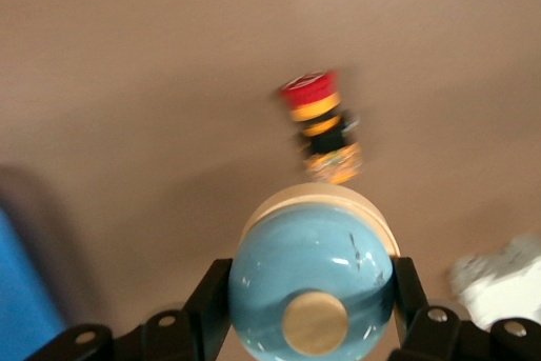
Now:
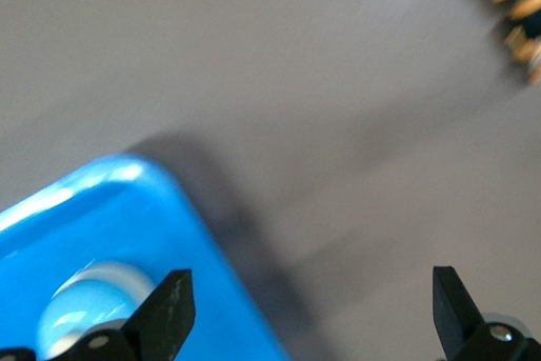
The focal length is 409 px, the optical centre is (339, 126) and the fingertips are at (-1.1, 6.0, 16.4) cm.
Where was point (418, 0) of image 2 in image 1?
[237, 104]
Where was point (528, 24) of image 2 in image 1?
[313, 142]
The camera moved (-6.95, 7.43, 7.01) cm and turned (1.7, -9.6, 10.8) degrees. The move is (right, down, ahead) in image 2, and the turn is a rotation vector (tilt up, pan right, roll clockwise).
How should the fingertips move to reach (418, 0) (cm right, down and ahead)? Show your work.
Match in image 1: (237, 104)
Lens distortion: small
Without the rotation = (237, 104) rotated by (-1.7, 9.6, -10.8) degrees = (306, 129)
Parallax in y = 129 − 0 = 129 px
Pixels from centre = 129 − 126 = 3 px
Depth = (focal length × move down − pixels from centre × move ahead) ÷ parallax = (409 × 7.43 − 3 × 7.01) ÷ 129 = (3038.87 − 21.03) ÷ 129 = 3017.84 ÷ 129 = 23.4 cm
Right of the camera = (x − centre x) × depth ÷ focal length = (418 − 339) × 23.4 ÷ 409 = 4.5 cm
Down from the camera = (y − centre y) × depth ÷ focal length = (0 − 126) × 23.4 ÷ 409 = -7.2 cm
Offset = (right, down, depth) − fingertips = (4.5, -7.2, 23.4) − (-1.1, 6.0, 16.4) = (5.6, -13.2, 7.0) cm
Between the fingers? no
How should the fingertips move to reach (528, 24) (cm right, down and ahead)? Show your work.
Match in image 1: (313, 142)
Lens distortion: small
Without the rotation = (313, 142) rotated by (-1.7, 9.6, -10.8) degrees = (386, 152)
Parallax in x = 386 − 528 = -142 px
Pixels from centre = 386 − 339 = 47 px
Depth = (focal length × move right − pixels from centre × move ahead) ÷ parallax = (409 × (-6.95) − 47 × 7.01) ÷ (-142) = (-2842.55 − 329.47) ÷ (-142) = -3172.02 ÷ (-142) = 22.3 cm
Right of the camera = (x − centre x) × depth ÷ focal length = (528 − 339) × 22.3 ÷ 409 = 10.3 cm
Down from the camera = (y − centre y) × depth ÷ focal length = (24 − 126) × 22.3 ÷ 409 = -5.6 cm
Offset = (right, down, depth) − fingertips = (10.3, -5.6, 22.3) − (-1.1, 6.0, 16.4) = (11.4, -11.6, 5.9) cm
Between the fingers? no
